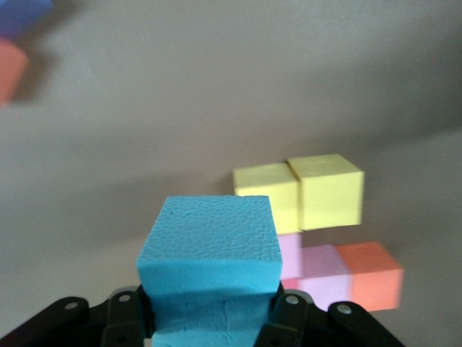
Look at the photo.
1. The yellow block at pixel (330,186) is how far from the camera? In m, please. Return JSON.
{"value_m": 0.272}
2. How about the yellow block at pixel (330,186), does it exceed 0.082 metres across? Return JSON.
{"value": false}
